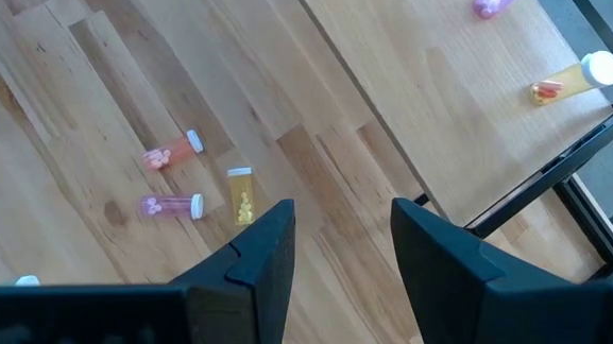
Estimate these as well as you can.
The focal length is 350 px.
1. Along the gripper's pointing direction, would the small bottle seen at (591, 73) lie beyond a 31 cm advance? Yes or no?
No.
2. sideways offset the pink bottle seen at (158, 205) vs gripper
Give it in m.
Left by 0.190 m.
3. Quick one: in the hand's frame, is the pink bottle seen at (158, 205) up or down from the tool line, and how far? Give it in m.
Down by 0.136 m.
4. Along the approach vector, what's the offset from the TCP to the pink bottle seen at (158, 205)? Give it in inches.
9.7 in.
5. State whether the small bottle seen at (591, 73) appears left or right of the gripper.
Right.
